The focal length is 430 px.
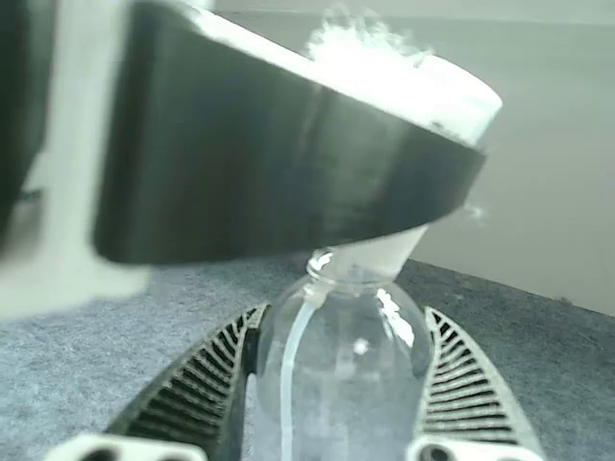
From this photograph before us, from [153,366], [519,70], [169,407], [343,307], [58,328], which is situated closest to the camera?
[169,407]

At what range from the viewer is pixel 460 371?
3.84 inches

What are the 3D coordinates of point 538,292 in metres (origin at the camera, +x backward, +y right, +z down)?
(-0.435, 0.220, 0.061)

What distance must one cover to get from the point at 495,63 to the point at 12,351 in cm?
45.4

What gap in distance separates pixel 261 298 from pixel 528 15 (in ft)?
1.07

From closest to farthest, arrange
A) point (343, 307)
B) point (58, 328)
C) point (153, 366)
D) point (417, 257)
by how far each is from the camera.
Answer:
point (343, 307)
point (153, 366)
point (58, 328)
point (417, 257)

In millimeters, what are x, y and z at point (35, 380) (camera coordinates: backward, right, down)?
(-286, -187, 99)

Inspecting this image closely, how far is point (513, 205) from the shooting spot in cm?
42.1

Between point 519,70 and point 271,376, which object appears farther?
point 519,70

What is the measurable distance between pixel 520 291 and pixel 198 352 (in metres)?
0.41

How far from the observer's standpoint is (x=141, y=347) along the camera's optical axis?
326mm

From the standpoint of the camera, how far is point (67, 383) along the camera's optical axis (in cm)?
28.6

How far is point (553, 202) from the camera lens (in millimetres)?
403

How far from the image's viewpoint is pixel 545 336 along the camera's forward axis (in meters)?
0.37

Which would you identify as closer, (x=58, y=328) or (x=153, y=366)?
(x=153, y=366)

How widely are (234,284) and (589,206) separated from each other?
0.33 meters

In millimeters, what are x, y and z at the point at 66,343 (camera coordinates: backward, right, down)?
(-325, -188, 84)

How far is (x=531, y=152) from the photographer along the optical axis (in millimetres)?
399

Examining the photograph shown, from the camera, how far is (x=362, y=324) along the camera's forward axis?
10.5 cm

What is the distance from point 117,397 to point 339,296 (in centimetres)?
23.8

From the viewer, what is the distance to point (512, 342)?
360 mm

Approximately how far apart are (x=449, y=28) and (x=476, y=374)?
38.2 cm

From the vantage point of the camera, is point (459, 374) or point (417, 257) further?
point (417, 257)
